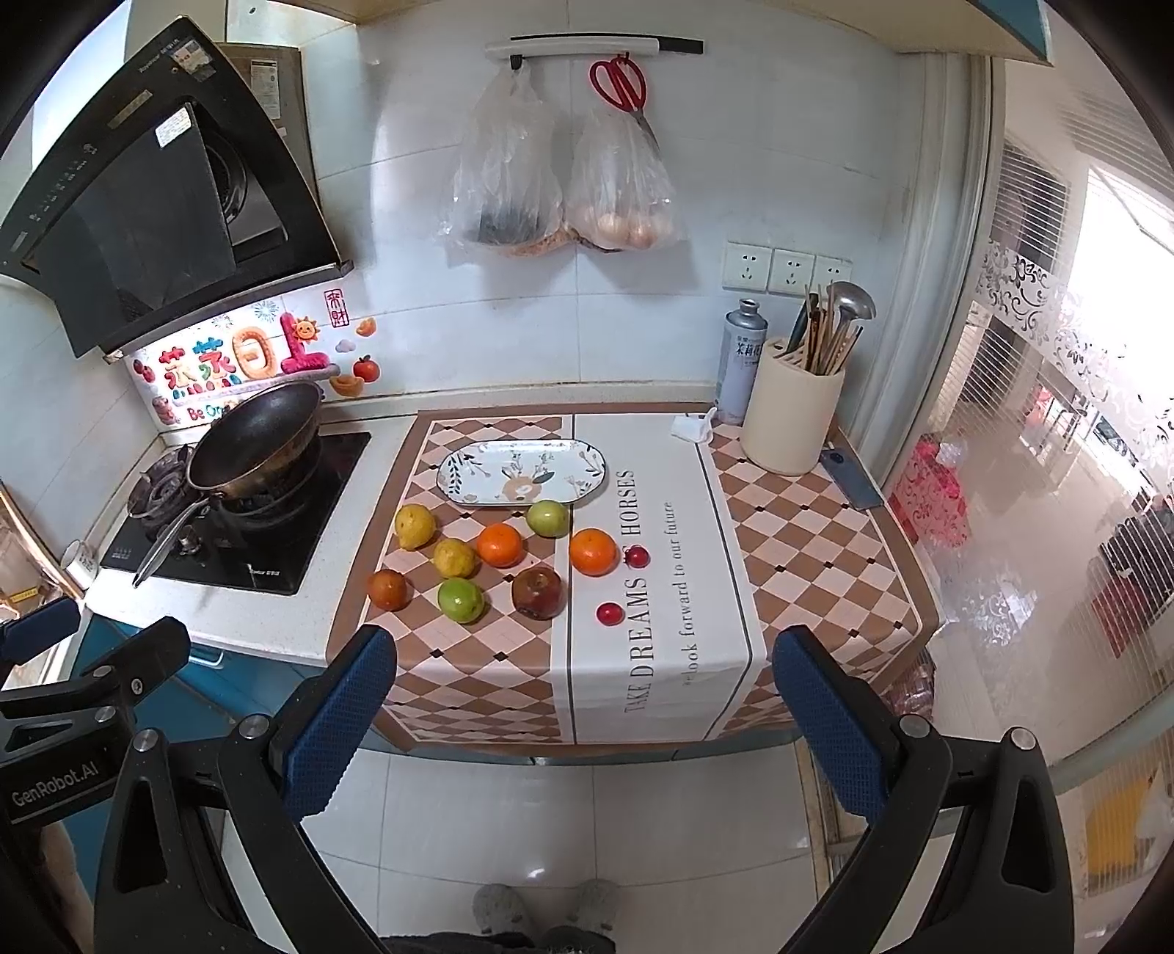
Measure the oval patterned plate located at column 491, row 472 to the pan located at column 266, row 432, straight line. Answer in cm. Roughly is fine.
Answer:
~49 cm
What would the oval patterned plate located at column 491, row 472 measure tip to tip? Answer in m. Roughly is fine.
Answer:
It's 0.28 m long.
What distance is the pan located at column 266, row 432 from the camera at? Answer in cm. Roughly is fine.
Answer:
75 cm or so.
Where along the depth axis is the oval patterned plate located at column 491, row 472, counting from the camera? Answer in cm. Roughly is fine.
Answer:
75 cm.
